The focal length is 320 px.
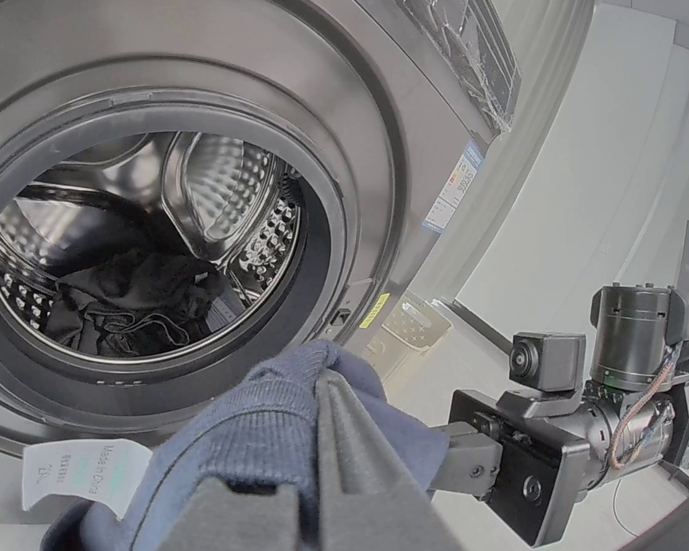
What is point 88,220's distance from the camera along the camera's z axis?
38.0cm

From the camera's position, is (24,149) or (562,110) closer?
(24,149)

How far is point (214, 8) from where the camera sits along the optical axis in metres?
0.114

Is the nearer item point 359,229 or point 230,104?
point 230,104

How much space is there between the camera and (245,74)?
0.492 ft

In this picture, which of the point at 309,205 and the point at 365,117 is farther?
the point at 309,205

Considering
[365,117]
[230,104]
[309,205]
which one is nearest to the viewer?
[230,104]

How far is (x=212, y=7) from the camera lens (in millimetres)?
113

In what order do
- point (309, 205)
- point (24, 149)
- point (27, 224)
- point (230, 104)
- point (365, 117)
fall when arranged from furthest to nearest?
1. point (27, 224)
2. point (309, 205)
3. point (365, 117)
4. point (230, 104)
5. point (24, 149)

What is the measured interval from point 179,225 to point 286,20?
0.414m

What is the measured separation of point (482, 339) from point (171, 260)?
89.82 inches

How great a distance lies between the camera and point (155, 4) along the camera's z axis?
9.7 cm

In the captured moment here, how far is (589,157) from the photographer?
6.377ft

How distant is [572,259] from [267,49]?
254.1 cm

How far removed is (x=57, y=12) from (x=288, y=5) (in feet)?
0.387

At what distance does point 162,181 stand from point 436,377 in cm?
142.2

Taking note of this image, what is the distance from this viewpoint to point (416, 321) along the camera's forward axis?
3.468ft

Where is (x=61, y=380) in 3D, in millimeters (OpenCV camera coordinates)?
(-254, 114, 231)

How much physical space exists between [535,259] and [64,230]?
8.488ft

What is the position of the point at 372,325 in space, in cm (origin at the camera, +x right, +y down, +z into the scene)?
(3.7, 6.6, 42.8)

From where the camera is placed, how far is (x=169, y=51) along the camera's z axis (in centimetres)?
11.7

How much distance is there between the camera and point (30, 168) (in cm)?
10.4

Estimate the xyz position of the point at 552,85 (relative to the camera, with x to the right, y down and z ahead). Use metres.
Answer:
(1.467, -1.184, 1.744)
